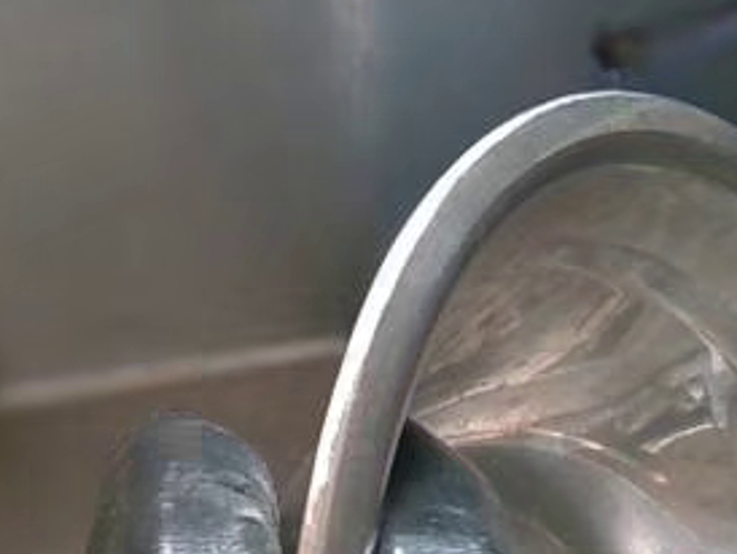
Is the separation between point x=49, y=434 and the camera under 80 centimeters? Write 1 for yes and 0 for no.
1
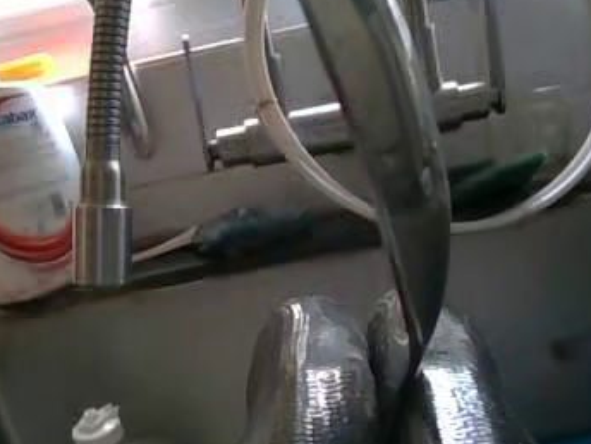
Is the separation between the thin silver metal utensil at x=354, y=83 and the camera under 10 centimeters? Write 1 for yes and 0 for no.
1
